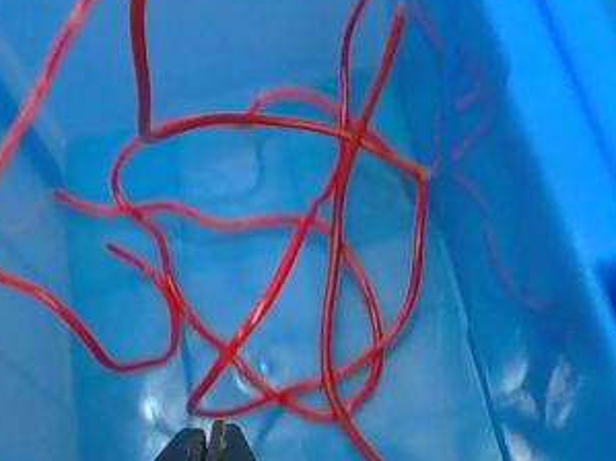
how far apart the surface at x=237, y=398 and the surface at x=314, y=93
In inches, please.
4.4
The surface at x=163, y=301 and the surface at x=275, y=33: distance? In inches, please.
3.7
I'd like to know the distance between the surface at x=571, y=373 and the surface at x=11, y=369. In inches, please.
5.6
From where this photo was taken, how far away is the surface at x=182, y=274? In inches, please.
10.5
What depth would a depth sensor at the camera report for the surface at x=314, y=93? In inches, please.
11.5
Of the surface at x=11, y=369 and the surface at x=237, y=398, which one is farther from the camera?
surface at x=237, y=398
